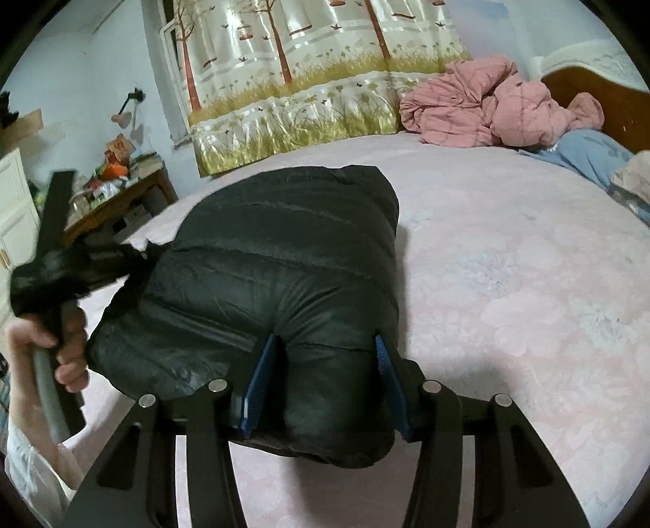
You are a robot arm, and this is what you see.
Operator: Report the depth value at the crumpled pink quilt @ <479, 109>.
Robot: Approximately 62.6 cm
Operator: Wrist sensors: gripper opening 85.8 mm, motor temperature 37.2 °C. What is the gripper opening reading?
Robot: 85.8 mm
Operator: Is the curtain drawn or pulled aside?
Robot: It is drawn across the window.
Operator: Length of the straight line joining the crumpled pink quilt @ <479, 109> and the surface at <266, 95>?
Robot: Approximately 101.0 cm
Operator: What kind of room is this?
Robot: A bedroom
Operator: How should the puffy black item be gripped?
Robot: Pinch a fold of the fabric gently and lift slowly so it doesn't snag or tear.
